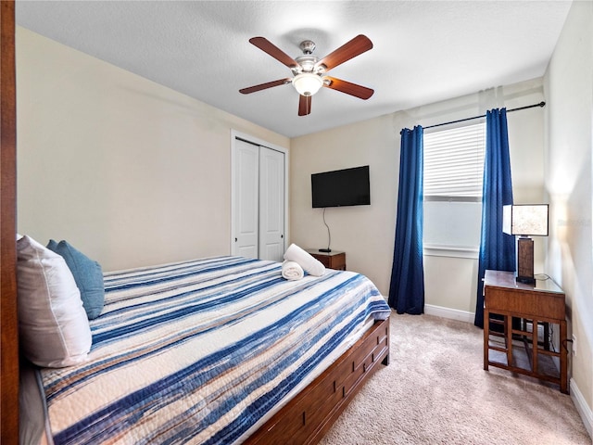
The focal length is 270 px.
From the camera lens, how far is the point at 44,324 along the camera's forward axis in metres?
0.80

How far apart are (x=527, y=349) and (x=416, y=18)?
2.84 metres

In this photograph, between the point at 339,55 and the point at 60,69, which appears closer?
the point at 339,55

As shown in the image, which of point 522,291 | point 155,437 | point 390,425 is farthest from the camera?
point 522,291

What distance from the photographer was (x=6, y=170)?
62cm

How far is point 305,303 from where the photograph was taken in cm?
154

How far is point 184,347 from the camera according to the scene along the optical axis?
3.27 feet

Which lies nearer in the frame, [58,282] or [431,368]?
[58,282]

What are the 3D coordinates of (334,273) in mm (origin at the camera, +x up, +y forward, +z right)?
(-423, 2238, 314)

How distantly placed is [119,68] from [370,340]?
10.9ft

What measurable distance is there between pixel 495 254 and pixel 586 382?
1.40 m

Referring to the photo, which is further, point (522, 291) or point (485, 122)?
point (485, 122)

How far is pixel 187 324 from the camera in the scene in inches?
46.7

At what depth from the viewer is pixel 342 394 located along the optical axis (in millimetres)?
1619

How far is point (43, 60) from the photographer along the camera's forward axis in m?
2.16

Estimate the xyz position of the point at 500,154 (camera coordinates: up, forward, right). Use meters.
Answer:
(0.71, 2.80, 2.14)

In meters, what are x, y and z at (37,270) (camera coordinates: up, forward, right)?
(-0.14, 0.81, -0.79)

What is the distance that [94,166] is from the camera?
8.09ft

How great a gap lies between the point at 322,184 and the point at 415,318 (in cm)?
226

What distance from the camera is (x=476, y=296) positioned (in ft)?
9.91

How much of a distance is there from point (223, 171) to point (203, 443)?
3152mm

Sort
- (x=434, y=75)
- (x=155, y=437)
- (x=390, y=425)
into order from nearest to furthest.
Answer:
(x=155, y=437) < (x=390, y=425) < (x=434, y=75)

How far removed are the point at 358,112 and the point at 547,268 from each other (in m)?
2.70
